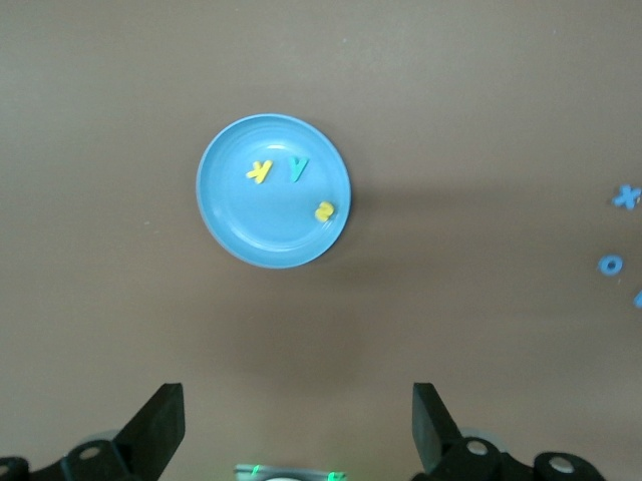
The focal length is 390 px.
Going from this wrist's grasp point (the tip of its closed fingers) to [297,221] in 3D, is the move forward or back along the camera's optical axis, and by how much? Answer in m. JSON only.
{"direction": "forward", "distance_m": 0.352}

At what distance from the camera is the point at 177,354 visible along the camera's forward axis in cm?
61.1

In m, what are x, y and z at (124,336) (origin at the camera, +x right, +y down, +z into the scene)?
(-0.316, 0.145, 0.612)

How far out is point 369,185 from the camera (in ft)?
1.64

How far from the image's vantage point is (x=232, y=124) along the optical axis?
0.47m

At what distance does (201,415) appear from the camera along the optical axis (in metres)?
0.64

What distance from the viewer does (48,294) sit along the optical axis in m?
0.60

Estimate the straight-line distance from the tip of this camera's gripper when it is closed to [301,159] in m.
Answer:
0.37

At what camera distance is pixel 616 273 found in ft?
1.63

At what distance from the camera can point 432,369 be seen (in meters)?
0.57

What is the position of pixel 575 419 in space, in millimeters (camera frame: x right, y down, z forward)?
(370, 257, 567)

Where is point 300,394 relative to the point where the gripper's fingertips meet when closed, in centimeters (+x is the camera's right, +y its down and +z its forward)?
(-2.7, 17.2, 44.3)

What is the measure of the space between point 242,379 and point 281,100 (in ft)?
1.38

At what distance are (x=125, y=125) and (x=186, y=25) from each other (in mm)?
150

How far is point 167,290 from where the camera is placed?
578 millimetres

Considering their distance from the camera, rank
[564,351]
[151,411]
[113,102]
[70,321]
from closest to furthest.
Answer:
[151,411], [113,102], [564,351], [70,321]

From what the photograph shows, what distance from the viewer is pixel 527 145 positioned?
1.521 feet

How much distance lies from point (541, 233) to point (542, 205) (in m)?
0.04

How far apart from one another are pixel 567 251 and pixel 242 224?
0.43m

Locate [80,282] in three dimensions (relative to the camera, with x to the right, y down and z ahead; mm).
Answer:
(-373, 57, 591)

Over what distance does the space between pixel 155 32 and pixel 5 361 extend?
0.60 metres

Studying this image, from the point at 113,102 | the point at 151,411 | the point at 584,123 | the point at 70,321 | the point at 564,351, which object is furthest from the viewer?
the point at 70,321

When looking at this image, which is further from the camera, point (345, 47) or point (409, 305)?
point (409, 305)

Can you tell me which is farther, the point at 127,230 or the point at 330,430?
the point at 330,430

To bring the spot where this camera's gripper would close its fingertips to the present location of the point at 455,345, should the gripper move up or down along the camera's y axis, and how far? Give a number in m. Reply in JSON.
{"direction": "down", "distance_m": 0.081}

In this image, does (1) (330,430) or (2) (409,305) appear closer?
(2) (409,305)

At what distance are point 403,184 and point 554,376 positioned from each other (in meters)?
0.35
